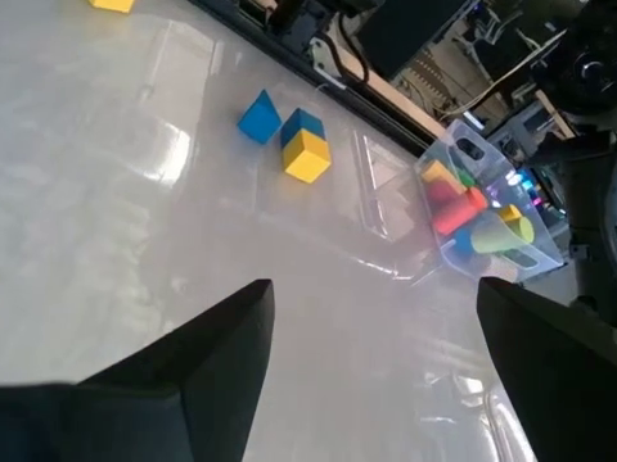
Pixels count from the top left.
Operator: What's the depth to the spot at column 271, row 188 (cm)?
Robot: about 34.7 cm
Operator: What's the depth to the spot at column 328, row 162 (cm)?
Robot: about 36.6 cm
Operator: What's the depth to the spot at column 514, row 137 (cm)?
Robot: about 348.6 cm
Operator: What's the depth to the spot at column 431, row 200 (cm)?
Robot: about 51.3 cm
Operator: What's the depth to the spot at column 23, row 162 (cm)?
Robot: about 22.8 cm
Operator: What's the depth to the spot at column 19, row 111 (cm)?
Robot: about 24.4 cm
